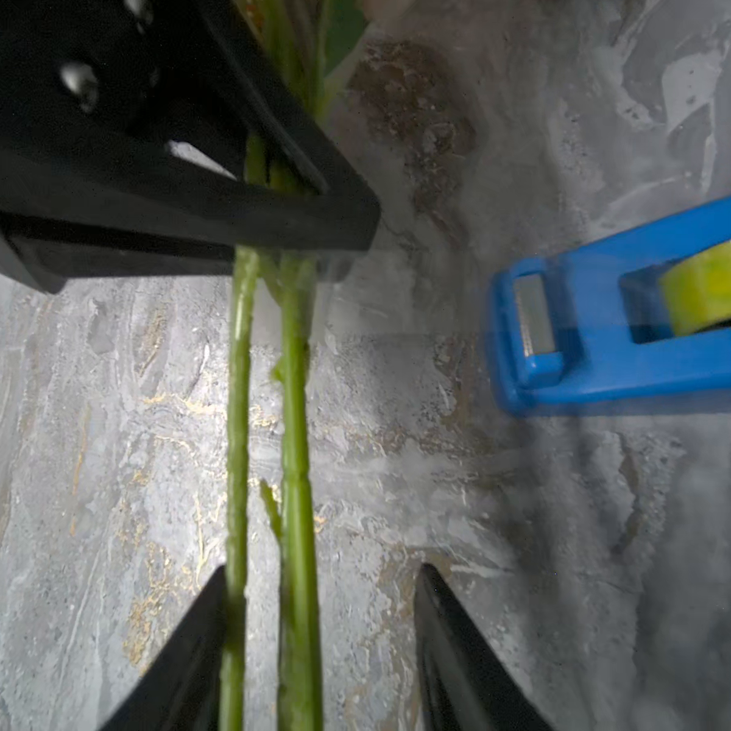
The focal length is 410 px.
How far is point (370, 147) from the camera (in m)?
0.21
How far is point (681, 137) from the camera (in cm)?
16.7
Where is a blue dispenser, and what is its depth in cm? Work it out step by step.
Location: (707, 296)
Edges: (700, 206), (728, 389)
Size in the image = √((728 - 700)² + (389 - 206)²) = 185 px
Actual size ≈ 5.3 cm
Depth = focal length · actual size / size in the image = 410 · 5.3 / 185 = 11.7 cm
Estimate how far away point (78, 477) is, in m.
0.22
